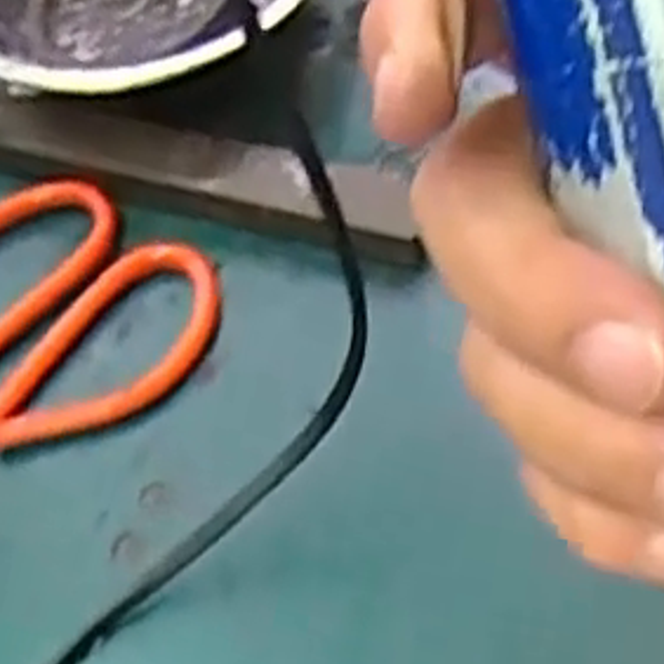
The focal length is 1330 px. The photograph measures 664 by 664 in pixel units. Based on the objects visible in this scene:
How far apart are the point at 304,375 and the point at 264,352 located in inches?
0.64

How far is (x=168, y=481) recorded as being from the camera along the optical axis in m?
0.346

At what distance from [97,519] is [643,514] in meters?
0.198

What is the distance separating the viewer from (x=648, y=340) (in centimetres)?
16.2

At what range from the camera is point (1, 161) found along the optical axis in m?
0.405

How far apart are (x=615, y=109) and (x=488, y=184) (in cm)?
2.5

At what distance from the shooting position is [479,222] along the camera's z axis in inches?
6.87

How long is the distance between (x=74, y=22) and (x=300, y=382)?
14.3 centimetres

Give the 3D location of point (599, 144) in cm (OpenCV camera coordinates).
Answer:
(3.3, -2.3, 16.2)

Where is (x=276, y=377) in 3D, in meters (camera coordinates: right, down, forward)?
(-0.014, 0.012, 0.356)

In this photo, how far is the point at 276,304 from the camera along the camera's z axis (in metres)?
0.372

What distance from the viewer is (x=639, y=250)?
0.167 m

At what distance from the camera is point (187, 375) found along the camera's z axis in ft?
1.191

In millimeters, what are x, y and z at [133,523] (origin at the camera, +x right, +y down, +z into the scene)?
(-49, 48, 342)

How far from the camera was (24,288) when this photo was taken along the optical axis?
0.381 meters

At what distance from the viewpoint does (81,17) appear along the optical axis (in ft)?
1.363

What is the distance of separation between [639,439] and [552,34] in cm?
5.3
